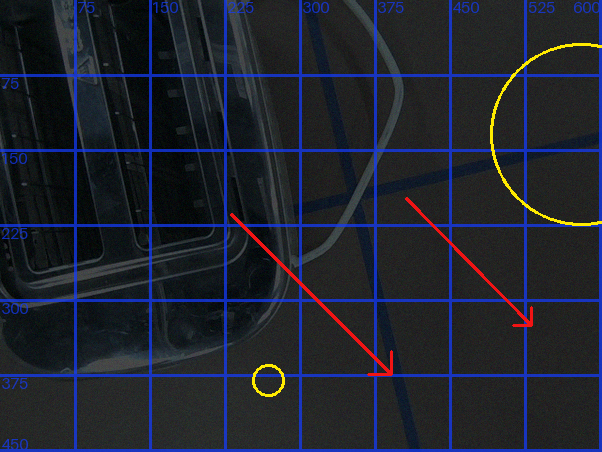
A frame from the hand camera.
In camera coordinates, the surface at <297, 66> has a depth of 39.0 centimetres.
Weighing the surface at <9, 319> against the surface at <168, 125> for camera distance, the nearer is the surface at <9, 319>.
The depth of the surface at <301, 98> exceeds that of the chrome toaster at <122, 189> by 18.1 centimetres.
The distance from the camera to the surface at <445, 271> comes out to 38.9 centimetres.
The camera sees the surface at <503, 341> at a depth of 38.8 centimetres.
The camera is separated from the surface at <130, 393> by 39.8 centimetres.
